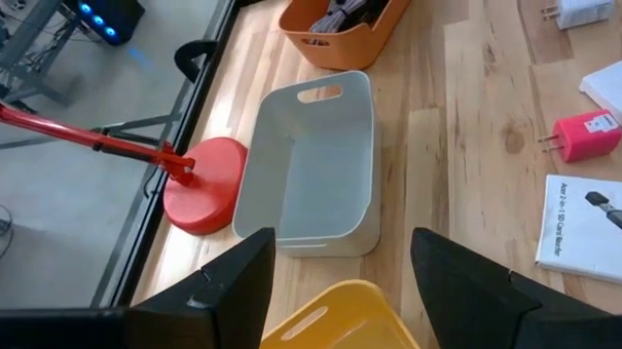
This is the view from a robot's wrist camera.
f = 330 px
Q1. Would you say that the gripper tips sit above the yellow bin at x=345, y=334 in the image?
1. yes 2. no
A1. 1.

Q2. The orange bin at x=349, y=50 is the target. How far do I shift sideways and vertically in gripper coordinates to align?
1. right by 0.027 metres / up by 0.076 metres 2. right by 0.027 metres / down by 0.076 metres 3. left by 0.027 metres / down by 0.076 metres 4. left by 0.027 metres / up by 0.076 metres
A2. 1.

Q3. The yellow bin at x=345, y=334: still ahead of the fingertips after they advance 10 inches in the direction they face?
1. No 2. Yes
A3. 1.

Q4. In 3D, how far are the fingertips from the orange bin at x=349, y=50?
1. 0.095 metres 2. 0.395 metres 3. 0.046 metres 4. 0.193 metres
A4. 2.

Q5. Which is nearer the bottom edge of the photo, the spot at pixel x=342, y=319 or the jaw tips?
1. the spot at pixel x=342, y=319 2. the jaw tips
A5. 1.

